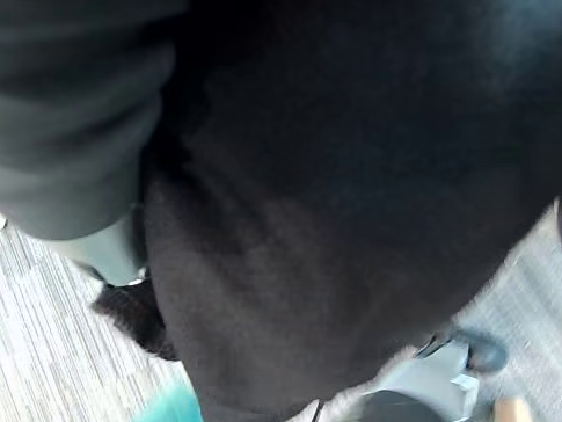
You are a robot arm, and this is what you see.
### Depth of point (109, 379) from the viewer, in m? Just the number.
0.857

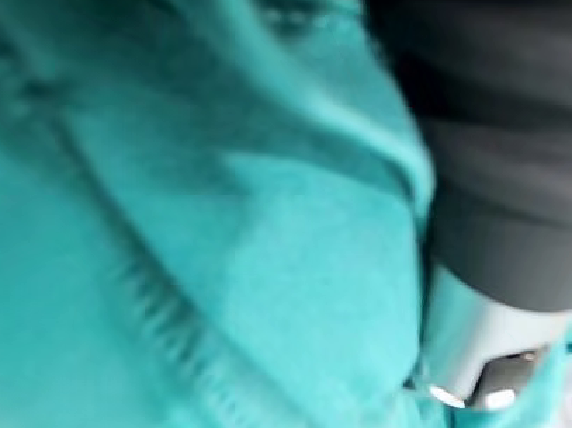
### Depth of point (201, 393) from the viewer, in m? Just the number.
0.104

